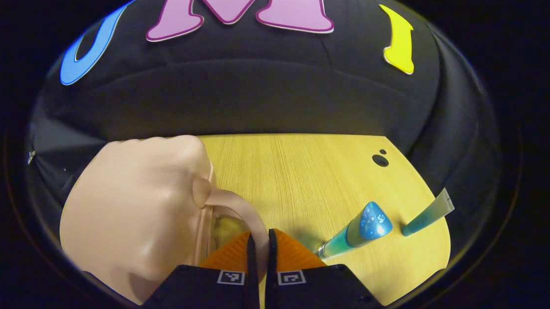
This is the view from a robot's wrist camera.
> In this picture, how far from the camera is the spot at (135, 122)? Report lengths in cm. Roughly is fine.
33 centimeters.
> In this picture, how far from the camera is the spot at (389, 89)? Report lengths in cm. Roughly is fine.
33 centimeters.
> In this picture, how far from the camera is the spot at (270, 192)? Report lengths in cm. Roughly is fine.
31 centimeters.
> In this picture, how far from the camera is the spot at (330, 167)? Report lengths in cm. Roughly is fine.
38 centimeters.
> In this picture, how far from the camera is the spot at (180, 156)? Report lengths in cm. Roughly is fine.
14 centimeters.
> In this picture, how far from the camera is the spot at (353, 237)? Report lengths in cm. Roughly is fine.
11 centimeters.
